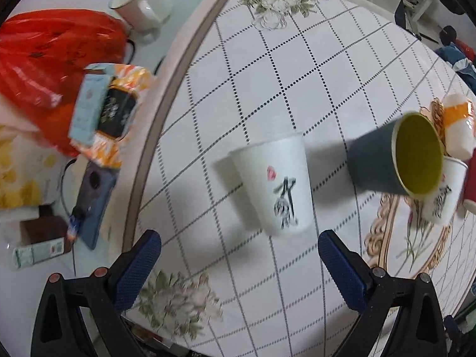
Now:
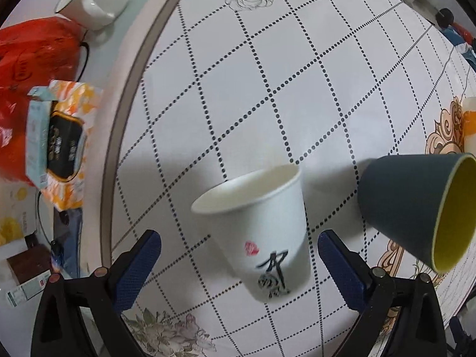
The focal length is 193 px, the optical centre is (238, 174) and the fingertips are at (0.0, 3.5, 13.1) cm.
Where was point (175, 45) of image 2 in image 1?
[214, 51]
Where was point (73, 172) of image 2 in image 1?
[121, 135]
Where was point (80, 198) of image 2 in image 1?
[120, 160]
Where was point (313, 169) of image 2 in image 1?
[313, 143]
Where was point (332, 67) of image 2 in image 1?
[328, 74]
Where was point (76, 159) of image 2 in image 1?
[126, 125]
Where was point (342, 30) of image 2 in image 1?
[337, 47]
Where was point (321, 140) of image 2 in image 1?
[318, 122]
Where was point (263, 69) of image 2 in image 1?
[278, 73]
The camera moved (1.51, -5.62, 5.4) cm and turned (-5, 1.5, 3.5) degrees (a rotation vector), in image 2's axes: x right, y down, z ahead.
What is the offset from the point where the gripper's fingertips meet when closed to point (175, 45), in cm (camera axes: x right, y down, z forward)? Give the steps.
Match in image 1: (214, 51)
Lens distortion: too large to triangulate
Depth by eye: about 16.0 cm
Right of the camera: about -6.5 cm
Down from the camera: about -13.4 cm
Offset = (right, down, depth) - fingertips = (-6.5, -13.4, 16.0) - (0.0, 3.5, 13.1) = (-6.5, -16.9, 2.9) cm
Would closing now pinch that exact spot? no
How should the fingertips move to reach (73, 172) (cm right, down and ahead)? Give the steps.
Match in image 1: (121, 135)
Lens distortion: too large to triangulate
Depth by eye: about 14.6 cm
Right of the camera: about -17.2 cm
Down from the camera: about -0.2 cm
Offset = (right, down, depth) - fingertips = (-17.2, -0.2, 14.6) - (0.0, 3.5, 13.1) = (-17.2, -3.7, 1.5) cm
Would closing now pinch that exact spot? no
